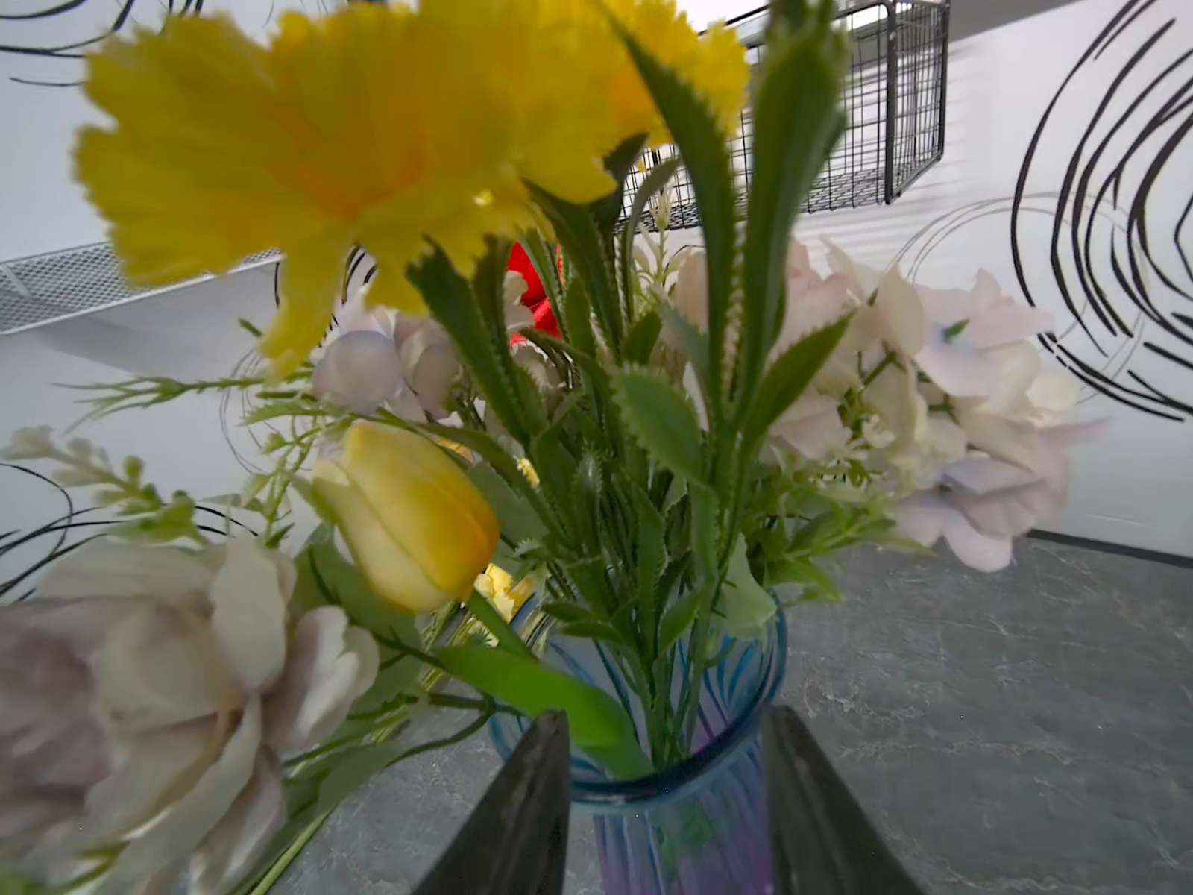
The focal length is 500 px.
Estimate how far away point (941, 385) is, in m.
0.117
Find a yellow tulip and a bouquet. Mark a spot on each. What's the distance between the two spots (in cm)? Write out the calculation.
Yellow tulip: at (414, 517), depth ≈ 11.3 cm
Bouquet: at (175, 756), depth ≈ 7.5 cm
Gap across the image ≈ 3.4 cm
Depth gap = 11.3 - 7.5 = 3.8 cm
Total distance = √(gap across the image² + depth gap²) = √(3.4² + 3.8²) = 5.1 cm
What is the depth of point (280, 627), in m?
0.089
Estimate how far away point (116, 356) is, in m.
0.523
